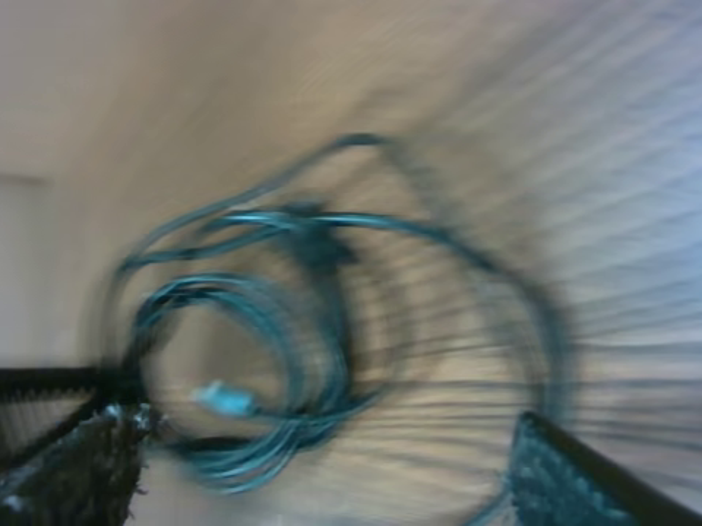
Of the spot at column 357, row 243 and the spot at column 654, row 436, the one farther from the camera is the spot at column 357, row 243.
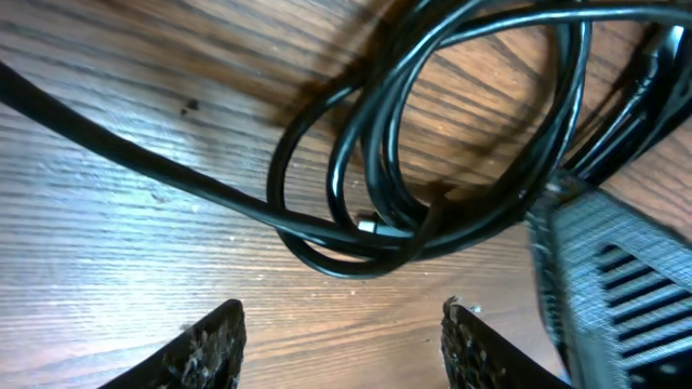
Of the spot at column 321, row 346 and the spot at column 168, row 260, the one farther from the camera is the spot at column 321, row 346.
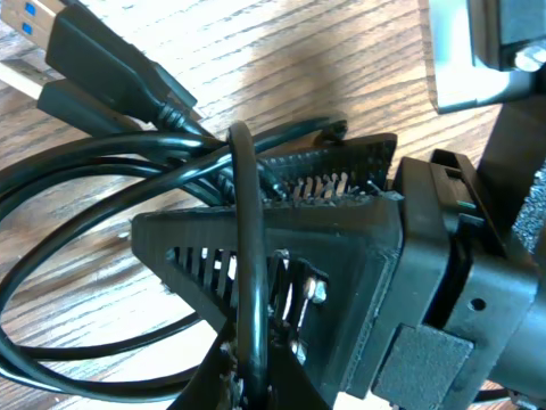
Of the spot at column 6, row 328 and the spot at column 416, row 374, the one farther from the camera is the spot at column 6, row 328.
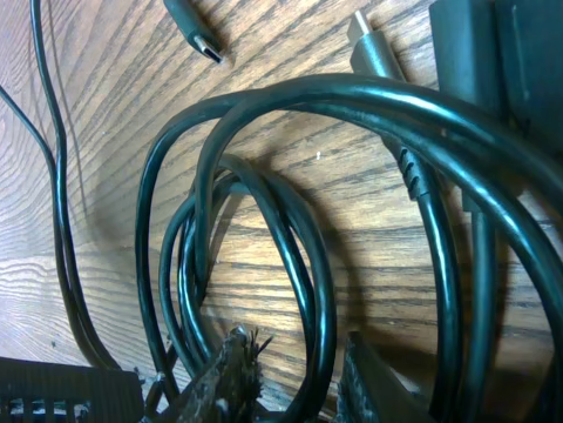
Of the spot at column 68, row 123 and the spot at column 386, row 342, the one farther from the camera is the spot at column 68, row 123.
